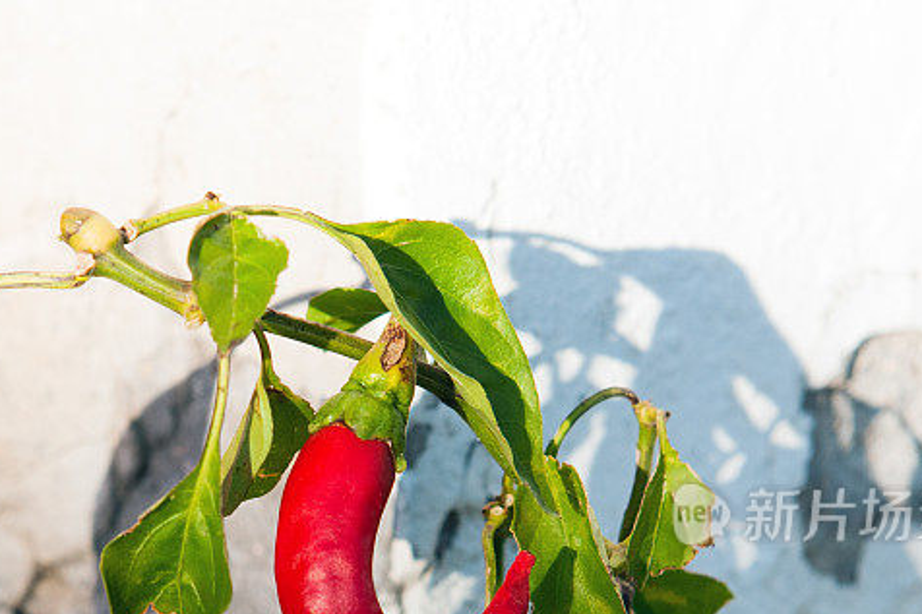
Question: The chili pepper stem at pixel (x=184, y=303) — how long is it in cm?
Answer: 7.3

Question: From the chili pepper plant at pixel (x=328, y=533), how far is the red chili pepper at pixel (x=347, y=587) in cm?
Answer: 1.0

